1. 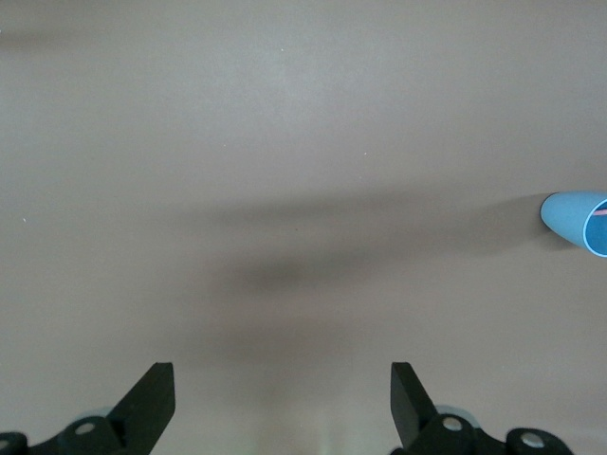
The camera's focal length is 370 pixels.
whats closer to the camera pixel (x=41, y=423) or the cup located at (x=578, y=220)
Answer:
That would be the cup located at (x=578, y=220).
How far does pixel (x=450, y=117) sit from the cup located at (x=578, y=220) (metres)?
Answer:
approx 0.210 m
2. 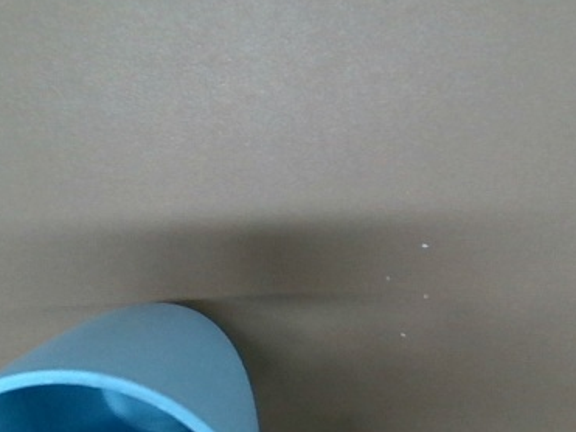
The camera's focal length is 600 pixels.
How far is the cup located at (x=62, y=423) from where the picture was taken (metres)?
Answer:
Looks like 0.199 m.
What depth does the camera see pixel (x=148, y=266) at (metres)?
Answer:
Its depth is about 0.215 m.
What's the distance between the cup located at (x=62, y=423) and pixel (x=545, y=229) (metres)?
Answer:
It comes to 0.183 m.
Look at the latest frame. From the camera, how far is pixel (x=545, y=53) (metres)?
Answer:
0.210 m from the camera.
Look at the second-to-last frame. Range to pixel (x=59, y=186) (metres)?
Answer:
I'd estimate 0.518 m.
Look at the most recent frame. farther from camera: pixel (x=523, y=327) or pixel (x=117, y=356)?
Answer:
Pixel (x=523, y=327) is further away.
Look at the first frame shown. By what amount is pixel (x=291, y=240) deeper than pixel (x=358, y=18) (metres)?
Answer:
Pixel (x=291, y=240) is farther by 0.082 m.
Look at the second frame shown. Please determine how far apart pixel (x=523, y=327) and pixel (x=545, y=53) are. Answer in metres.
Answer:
About 0.098 m.
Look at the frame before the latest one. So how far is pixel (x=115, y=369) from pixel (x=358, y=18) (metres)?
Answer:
Around 0.646 m, point to point.
